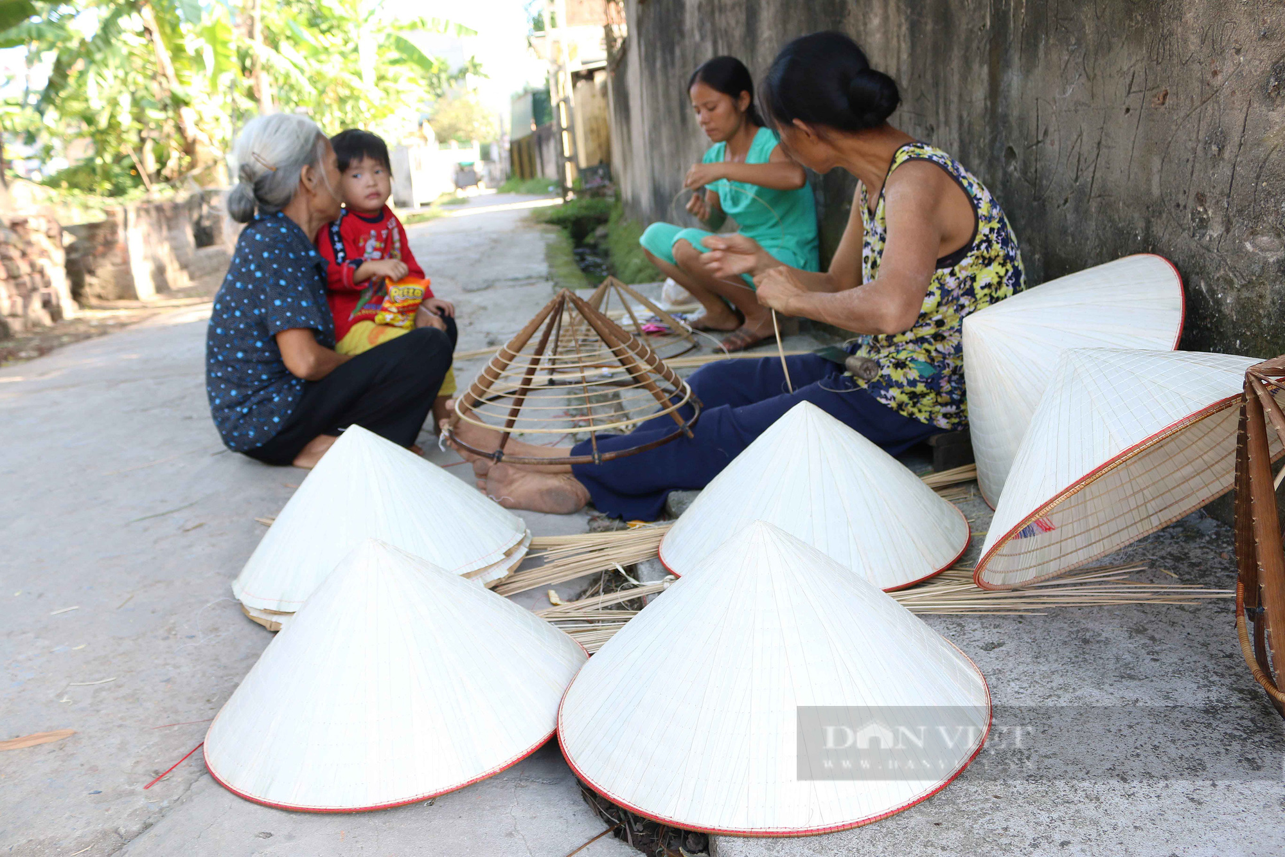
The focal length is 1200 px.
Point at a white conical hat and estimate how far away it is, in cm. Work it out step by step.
Pixel: (758, 691)
Edge pixels: (558, 718), (978, 672)
Span in pixels = sqrt((978 - 558)^2 + (718 - 672)^2) = 423 px
Real span: about 41.0 cm
Distance = focal length * real span / span in pixels = 1200 * 41.0 / 423 = 116.3 cm
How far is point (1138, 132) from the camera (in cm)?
154.6
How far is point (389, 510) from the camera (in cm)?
159.2
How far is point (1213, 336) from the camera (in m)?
1.48
